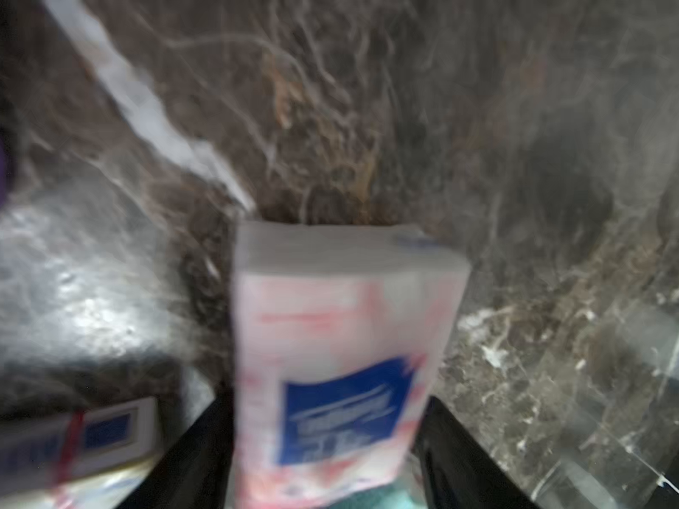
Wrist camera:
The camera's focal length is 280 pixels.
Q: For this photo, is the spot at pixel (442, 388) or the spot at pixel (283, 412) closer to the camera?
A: the spot at pixel (283, 412)
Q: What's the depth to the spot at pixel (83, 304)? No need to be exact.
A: 6 centimeters
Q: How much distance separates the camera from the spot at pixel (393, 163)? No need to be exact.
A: 8 centimeters
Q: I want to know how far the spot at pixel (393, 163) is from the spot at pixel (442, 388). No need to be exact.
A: 10 centimeters
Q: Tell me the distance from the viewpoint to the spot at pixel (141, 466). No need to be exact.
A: 7 centimeters
